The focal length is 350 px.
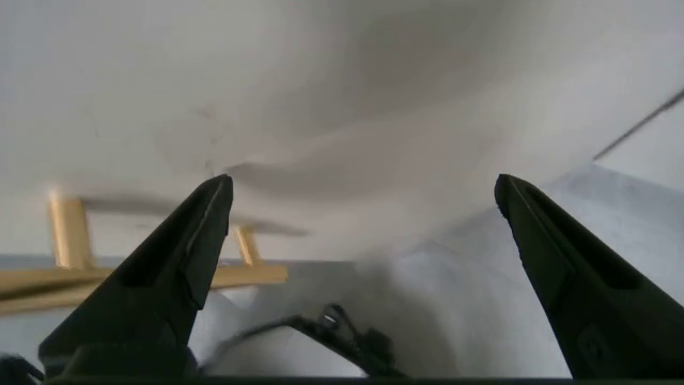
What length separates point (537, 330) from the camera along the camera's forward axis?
650mm

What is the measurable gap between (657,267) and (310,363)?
0.619m

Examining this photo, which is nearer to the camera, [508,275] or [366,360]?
[366,360]

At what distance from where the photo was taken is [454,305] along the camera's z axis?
70.7 cm

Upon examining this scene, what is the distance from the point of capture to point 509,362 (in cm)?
65.5

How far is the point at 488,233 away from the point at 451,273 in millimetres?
111

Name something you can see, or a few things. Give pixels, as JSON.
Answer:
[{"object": "handle", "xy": [70, 230]}]

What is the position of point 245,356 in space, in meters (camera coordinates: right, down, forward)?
(-0.156, 0.270, 0.569)

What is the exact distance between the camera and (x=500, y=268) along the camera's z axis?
2.270ft

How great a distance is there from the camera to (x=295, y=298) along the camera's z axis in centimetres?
82.4

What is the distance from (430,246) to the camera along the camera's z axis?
74.9cm

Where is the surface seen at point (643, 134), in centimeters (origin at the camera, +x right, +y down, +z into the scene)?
(37.5, -7.1, 43.2)

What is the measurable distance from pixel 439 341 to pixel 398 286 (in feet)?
0.441

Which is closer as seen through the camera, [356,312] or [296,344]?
[296,344]

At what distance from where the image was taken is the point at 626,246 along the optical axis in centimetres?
63.5

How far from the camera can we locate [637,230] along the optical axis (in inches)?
24.80

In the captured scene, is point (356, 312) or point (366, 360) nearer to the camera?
point (366, 360)

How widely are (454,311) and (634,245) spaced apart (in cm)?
34.1
